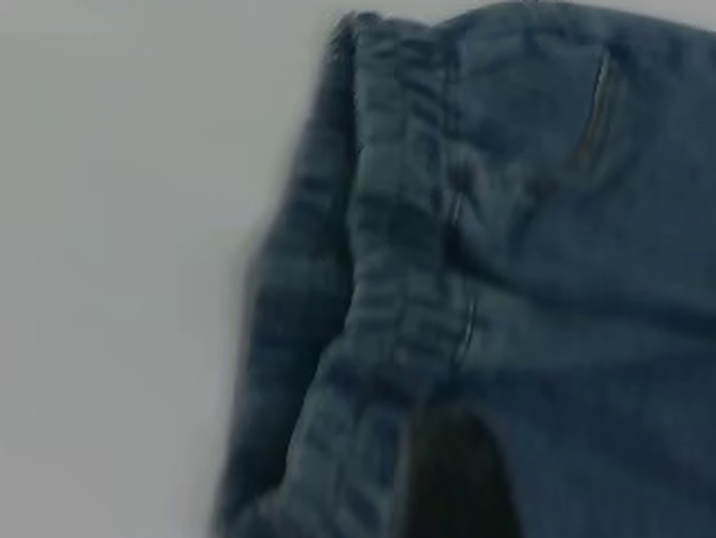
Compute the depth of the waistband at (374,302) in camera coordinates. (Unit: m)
Its depth is about 0.518 m.
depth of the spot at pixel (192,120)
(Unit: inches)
Depth: 21.3 in.
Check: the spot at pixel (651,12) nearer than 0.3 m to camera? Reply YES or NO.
NO.
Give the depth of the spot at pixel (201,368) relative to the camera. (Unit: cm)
Looks like 49.1 cm.
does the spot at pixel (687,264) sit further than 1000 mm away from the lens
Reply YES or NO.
NO.
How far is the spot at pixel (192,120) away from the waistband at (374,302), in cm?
Approximately 10.4 cm.
